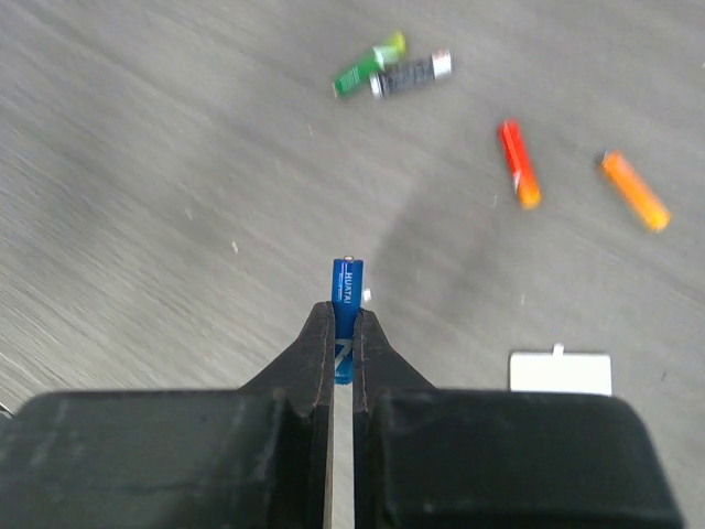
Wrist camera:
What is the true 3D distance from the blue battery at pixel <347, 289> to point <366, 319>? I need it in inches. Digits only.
0.6
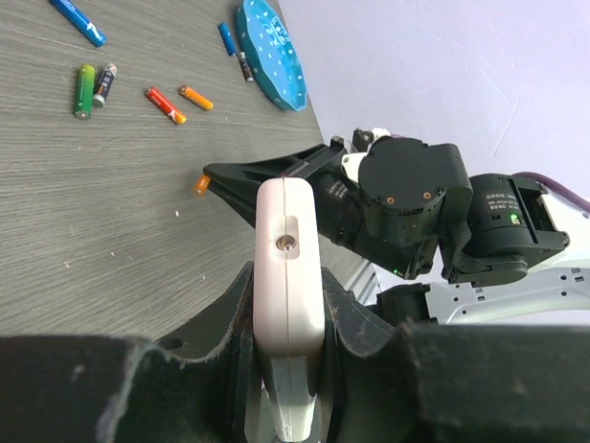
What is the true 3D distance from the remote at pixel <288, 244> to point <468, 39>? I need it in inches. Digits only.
30.8
